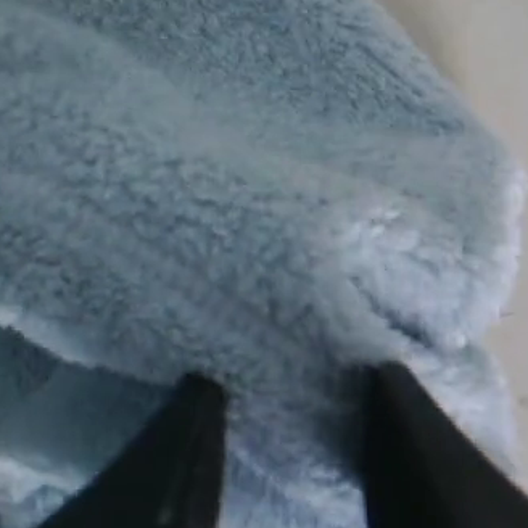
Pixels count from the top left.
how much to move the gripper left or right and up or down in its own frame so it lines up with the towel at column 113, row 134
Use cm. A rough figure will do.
3 centimetres to the left; 4 centimetres up
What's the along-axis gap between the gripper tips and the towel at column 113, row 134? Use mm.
Approx. 22 millimetres
